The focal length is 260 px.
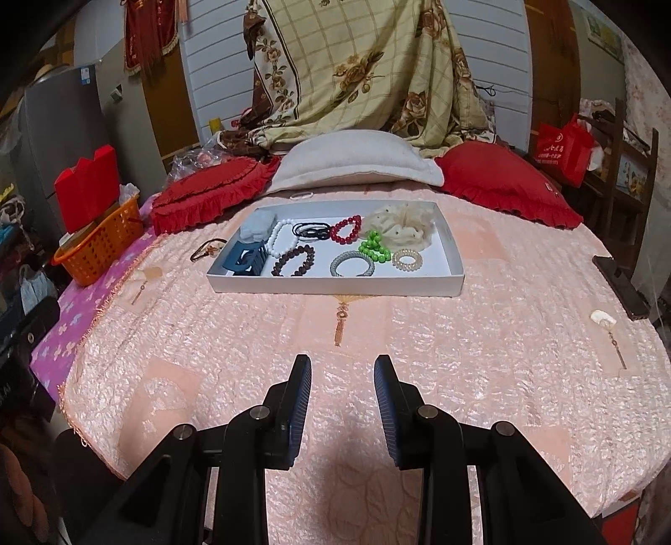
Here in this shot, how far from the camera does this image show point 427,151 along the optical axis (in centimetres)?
89.3

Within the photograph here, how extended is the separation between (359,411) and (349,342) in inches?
3.03

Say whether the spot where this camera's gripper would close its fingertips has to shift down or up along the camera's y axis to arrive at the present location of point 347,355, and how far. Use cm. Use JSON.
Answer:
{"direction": "down", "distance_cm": 2.1}

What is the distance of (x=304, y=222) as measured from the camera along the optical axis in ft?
1.523

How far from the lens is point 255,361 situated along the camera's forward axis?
0.849ft

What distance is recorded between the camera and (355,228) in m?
0.391

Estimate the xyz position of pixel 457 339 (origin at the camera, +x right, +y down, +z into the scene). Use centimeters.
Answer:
(12.7, 4.5, 25.1)

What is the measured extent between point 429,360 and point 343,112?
3.312 feet

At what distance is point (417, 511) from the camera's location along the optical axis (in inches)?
5.51

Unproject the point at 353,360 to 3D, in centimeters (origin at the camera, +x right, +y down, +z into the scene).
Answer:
(1.6, 6.2, 25.0)

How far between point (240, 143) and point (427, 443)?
1161 millimetres

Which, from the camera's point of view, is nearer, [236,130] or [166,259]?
[166,259]

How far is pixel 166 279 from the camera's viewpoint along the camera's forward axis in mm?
393

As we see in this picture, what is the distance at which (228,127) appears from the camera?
1069 millimetres

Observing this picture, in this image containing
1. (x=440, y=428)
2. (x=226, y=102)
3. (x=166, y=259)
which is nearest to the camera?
(x=440, y=428)

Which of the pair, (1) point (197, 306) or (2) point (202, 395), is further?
(1) point (197, 306)

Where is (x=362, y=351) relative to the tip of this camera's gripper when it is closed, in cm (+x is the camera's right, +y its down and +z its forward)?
(2.4, 1.8, 12.6)

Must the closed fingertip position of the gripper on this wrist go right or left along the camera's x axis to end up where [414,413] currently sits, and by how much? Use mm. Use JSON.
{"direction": "right", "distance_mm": 24}

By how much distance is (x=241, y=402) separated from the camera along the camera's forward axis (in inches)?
8.84

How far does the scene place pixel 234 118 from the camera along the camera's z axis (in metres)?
1.038

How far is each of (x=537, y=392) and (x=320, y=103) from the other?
1148mm

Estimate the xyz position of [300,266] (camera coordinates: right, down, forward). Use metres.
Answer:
(-0.051, -0.043, 0.351)

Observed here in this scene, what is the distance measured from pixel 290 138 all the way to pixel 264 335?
869 millimetres

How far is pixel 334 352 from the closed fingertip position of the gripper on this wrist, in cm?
13.1

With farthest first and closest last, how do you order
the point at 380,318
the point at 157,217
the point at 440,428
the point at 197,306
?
the point at 157,217, the point at 197,306, the point at 380,318, the point at 440,428

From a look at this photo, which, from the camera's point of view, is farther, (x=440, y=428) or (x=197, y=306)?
(x=197, y=306)

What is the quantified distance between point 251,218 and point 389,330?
31.7 cm
